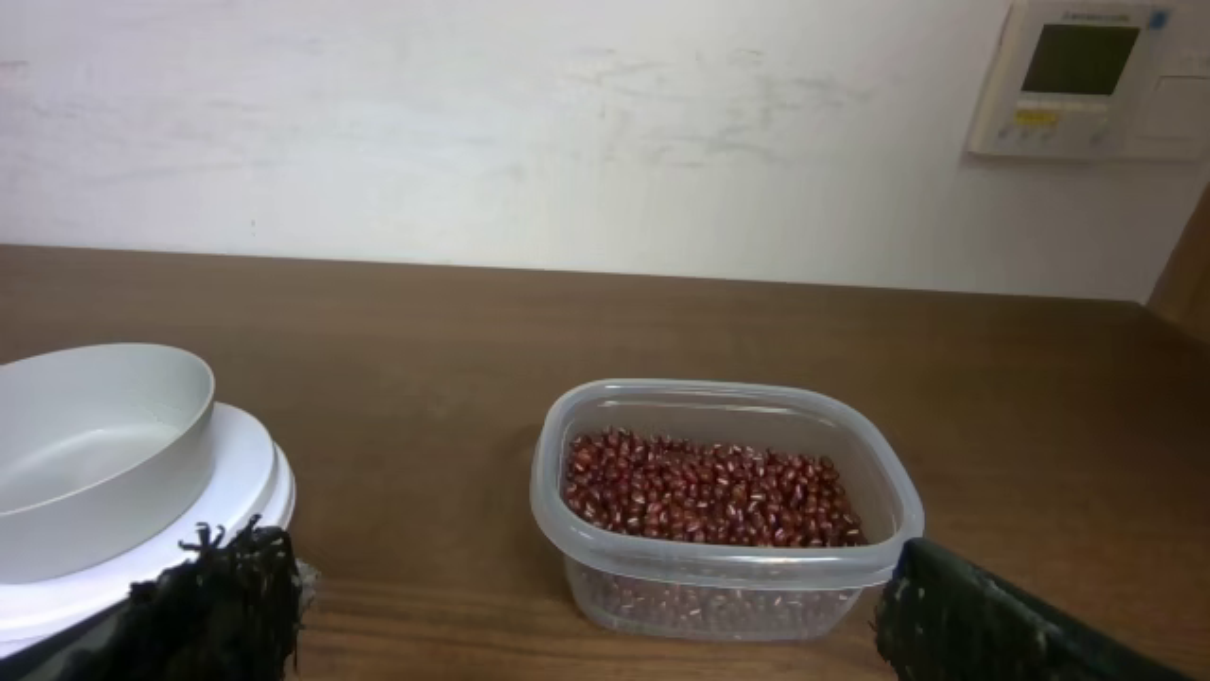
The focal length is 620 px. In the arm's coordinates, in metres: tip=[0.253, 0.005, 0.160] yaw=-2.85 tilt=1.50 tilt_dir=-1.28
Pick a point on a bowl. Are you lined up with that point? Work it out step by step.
Bowl: at (65, 517)
Spot straight below the gripper: below the picture
Gap right in the picture ≈ -0.190 m
Gap up in the picture ≈ 0.095 m
Picture right, in the arm's axes = (cos(yaw), sin(yaw)) = (cos(-2.85), sin(-2.85)) = (-0.958, -0.287)
Picture up, in the arm's axes = (-sin(yaw), cos(yaw)) = (0.287, -0.958)
Move = gap right × picture right + gap up × picture up = -0.190 × (-0.958, -0.287) + 0.095 × (0.287, -0.958) = (0.209, -0.036) m
New position = tip + move = (0.253, 0.005) + (0.209, -0.036) = (0.462, -0.031) m
Length of the move = √(0.209² + (-0.036)²) = 0.212 m
Lined up (within 0.02 m)? 0.212 ≥ 0.02, so no
